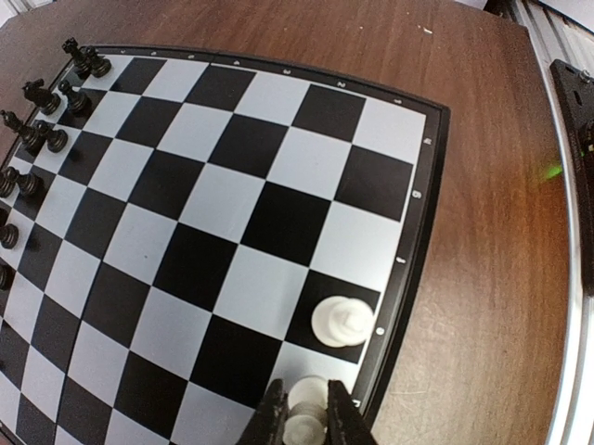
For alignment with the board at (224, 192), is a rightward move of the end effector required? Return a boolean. False
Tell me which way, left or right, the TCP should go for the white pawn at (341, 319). right
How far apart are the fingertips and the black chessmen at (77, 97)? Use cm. 21.3
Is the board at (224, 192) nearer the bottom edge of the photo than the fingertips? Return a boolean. False
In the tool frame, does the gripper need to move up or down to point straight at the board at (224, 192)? up
